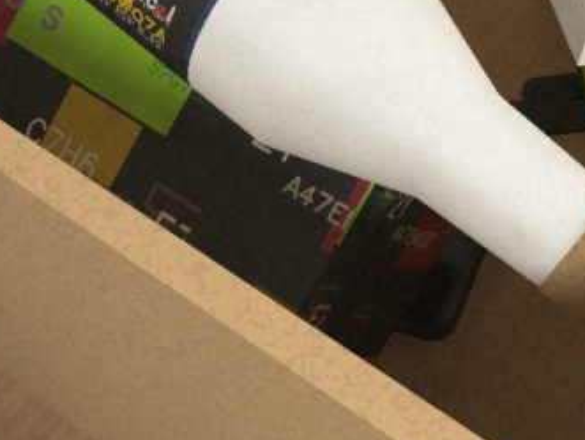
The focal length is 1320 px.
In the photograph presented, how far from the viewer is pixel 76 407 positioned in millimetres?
421

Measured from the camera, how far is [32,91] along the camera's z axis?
0.39 metres

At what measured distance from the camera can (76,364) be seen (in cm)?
37.9

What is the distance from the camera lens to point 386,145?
313 mm

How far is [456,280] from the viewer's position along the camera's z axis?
0.45m

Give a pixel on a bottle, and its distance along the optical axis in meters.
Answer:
[287,22], 0.306 meters

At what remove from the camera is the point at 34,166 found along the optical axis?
0.29 meters

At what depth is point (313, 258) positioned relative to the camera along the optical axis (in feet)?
1.16
